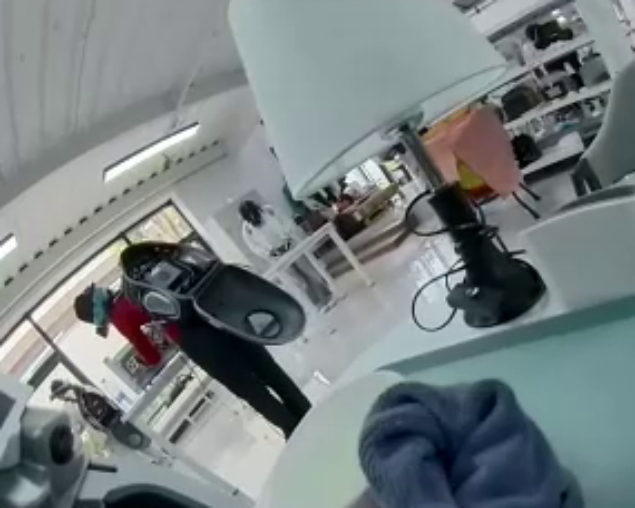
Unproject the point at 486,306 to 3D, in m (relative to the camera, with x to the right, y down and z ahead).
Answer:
(0.151, 0.043, 0.277)

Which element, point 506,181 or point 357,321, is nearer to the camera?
point 506,181

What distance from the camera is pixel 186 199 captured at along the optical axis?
478.3 cm

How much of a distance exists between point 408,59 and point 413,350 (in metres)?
0.277

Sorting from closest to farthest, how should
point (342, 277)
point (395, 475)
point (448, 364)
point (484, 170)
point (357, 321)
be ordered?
point (395, 475) < point (448, 364) < point (484, 170) < point (357, 321) < point (342, 277)

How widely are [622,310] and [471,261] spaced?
5.97 inches

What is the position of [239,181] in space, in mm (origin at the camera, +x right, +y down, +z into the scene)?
(-1071, -991, 4992)

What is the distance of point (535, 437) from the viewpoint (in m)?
0.080

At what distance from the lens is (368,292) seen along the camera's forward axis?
3.185m

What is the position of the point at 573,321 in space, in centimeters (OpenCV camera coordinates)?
(19.0, 4.2, 20.1)

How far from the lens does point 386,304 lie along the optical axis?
2670 millimetres

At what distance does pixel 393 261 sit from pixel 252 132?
2.903 m

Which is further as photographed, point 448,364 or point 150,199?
point 150,199

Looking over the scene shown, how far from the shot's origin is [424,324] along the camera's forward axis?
1.284 ft

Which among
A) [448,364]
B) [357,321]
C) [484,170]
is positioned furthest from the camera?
[357,321]

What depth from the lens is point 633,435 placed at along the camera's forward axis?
102 mm

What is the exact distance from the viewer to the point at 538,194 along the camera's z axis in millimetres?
2480

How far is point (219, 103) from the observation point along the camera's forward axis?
4.079m

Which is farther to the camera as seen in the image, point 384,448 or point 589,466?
point 589,466

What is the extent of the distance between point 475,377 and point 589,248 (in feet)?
0.452

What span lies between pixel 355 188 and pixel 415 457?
4557 mm

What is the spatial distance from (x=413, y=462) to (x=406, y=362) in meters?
0.254

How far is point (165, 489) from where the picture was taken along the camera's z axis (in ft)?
0.513
